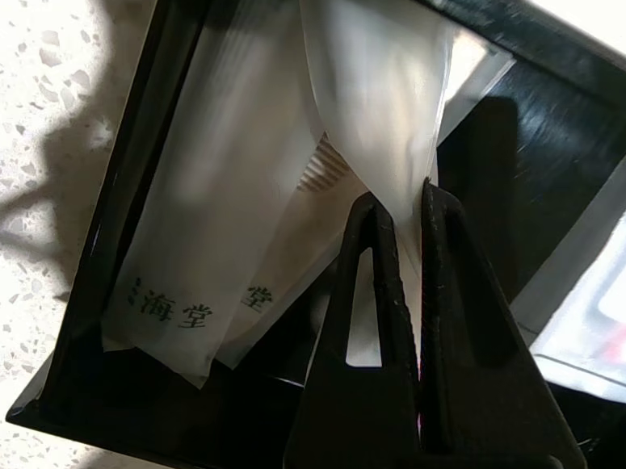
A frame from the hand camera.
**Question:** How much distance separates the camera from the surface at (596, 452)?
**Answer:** 200 millimeters.

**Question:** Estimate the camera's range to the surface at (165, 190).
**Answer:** 145 millimeters.

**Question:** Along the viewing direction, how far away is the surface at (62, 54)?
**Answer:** 157 millimeters.

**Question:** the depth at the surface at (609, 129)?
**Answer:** 149 millimeters.

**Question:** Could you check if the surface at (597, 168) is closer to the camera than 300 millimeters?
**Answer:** Yes.

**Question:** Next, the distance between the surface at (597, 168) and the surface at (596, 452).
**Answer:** 120 millimeters.

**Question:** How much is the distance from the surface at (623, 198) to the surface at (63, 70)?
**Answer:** 169 millimeters.

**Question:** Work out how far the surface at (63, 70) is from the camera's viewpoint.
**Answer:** 158 millimeters.

